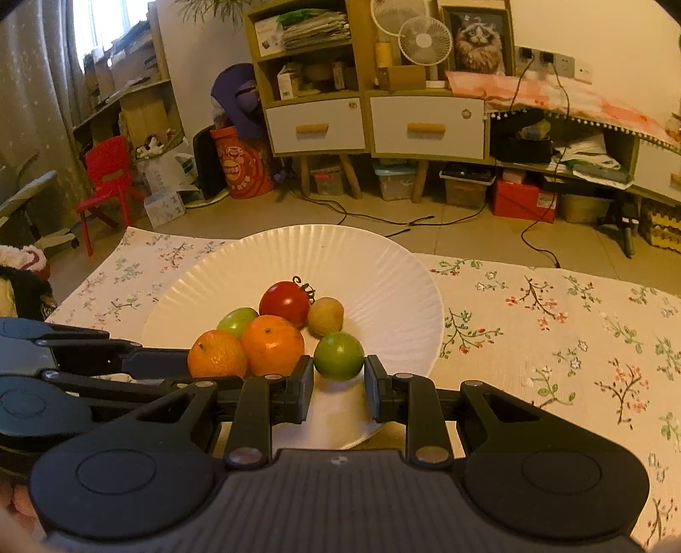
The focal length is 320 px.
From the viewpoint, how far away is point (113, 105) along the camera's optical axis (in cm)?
120.7

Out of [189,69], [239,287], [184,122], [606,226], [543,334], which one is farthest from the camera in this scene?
[184,122]

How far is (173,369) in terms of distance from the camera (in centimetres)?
16.4

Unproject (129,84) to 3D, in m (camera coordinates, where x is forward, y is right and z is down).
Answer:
(1.121, -1.087, -1.073)

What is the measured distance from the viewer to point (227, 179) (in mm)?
1294

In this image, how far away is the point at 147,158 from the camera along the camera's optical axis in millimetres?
1235

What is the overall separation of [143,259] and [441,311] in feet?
1.25

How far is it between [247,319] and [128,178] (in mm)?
1527

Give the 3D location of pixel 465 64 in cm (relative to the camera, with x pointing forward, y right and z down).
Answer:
(84.7, 45.2, -79.7)

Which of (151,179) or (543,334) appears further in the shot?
(151,179)

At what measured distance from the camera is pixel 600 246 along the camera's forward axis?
750 mm

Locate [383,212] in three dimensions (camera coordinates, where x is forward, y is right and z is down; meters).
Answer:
(1.043, 0.155, -0.260)

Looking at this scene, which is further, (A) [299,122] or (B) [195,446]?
(A) [299,122]

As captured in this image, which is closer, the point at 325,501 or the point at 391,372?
the point at 325,501

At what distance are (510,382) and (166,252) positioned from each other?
402mm

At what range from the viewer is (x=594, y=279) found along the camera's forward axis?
21.9cm

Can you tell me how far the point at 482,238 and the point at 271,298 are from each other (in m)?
0.81

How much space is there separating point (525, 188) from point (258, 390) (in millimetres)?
1037

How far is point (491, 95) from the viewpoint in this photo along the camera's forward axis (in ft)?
2.32

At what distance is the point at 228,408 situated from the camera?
3.42 inches

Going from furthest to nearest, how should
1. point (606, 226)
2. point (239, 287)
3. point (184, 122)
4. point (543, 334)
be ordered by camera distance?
point (184, 122) → point (606, 226) → point (239, 287) → point (543, 334)

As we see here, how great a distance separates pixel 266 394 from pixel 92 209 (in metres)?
1.77

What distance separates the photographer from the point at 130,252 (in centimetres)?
39.7
